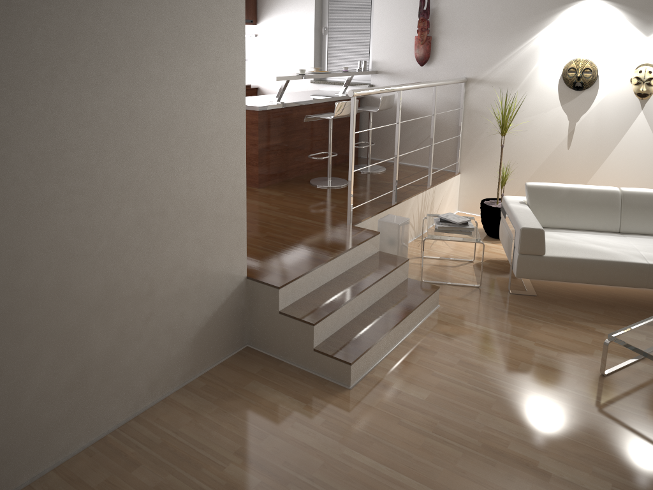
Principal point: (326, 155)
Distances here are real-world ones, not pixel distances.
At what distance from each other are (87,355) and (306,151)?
3.64 meters

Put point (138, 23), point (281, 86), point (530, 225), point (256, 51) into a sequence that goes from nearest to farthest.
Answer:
point (138, 23), point (530, 225), point (281, 86), point (256, 51)

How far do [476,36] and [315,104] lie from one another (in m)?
1.83

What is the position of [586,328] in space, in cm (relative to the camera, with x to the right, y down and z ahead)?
(175, 116, 375)

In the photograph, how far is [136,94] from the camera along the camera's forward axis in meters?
2.54

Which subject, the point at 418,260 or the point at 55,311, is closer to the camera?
the point at 55,311

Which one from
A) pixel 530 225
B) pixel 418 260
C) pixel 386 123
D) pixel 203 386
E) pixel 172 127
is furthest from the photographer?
pixel 386 123

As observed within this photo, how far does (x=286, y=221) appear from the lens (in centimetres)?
440

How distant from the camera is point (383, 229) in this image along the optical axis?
440 centimetres

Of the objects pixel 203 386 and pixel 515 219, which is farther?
pixel 515 219

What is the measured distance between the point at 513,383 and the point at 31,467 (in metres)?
2.41

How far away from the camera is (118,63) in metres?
2.44

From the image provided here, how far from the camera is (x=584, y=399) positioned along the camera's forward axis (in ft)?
9.81

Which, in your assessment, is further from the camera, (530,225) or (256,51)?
(256,51)

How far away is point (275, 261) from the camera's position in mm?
3600

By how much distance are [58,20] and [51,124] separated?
407 millimetres

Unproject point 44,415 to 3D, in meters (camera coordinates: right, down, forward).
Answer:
(-1.20, 1.10, 2.37)

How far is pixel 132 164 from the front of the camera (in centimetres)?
257

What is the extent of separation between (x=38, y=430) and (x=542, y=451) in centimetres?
224

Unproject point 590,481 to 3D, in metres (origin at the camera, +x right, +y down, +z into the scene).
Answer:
(1.15, 1.42, 2.43)

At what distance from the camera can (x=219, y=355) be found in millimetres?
3251

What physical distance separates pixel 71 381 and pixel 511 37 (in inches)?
194

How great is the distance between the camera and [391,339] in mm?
3404
